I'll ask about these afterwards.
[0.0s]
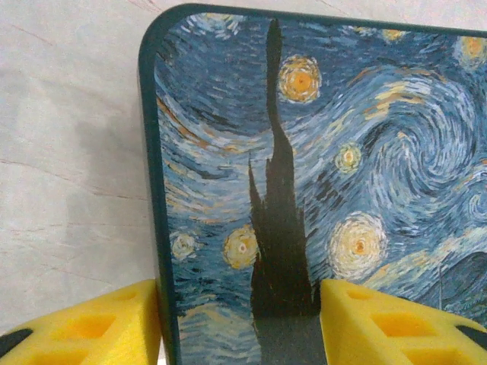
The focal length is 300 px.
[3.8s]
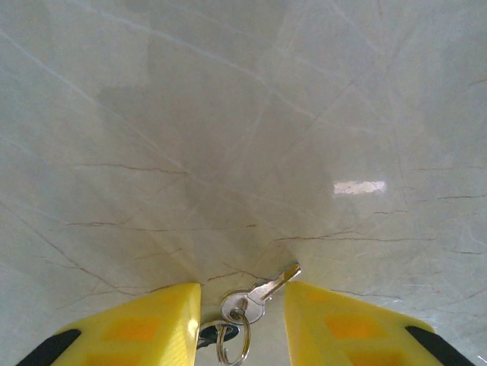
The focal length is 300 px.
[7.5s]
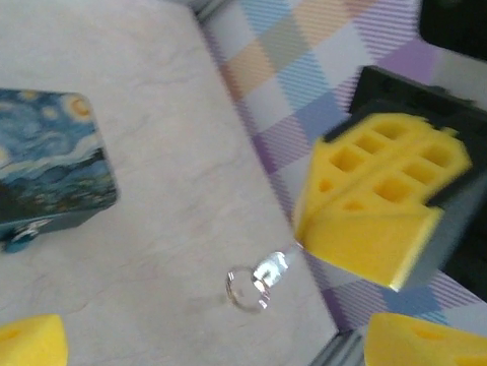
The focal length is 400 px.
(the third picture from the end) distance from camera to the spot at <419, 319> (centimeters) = 7
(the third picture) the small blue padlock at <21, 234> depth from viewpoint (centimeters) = 35
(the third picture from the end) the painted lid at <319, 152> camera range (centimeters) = 8
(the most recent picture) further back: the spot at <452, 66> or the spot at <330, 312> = spot at <330, 312>
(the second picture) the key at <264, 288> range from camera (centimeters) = 9
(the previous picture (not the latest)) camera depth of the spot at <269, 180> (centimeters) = 7
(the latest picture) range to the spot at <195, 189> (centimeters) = 61
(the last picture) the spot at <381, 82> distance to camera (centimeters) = 18
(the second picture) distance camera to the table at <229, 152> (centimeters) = 7
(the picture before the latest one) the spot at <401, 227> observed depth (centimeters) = 9
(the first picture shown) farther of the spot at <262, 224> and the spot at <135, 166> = spot at <135, 166>
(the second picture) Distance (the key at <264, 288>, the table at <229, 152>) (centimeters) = 5
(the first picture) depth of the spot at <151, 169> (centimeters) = 7
